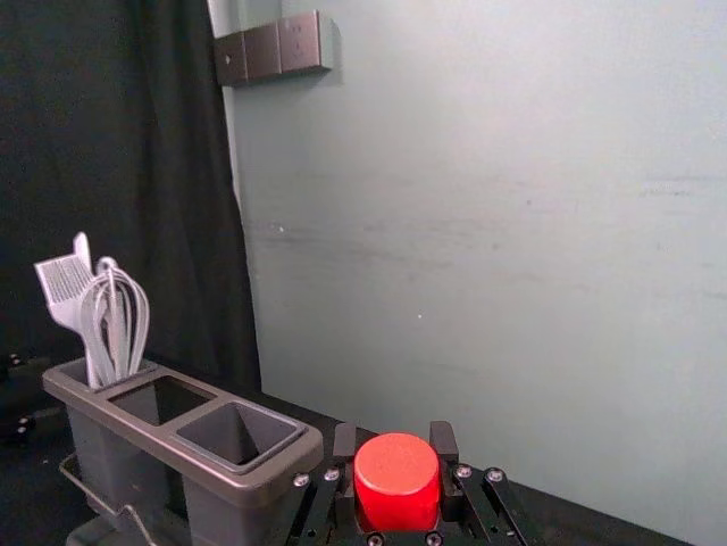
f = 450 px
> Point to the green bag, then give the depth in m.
I can't spot any green bag.
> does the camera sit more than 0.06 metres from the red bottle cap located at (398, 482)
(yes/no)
yes
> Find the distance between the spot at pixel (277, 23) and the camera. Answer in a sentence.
The spot at pixel (277, 23) is at a depth of 0.757 metres.
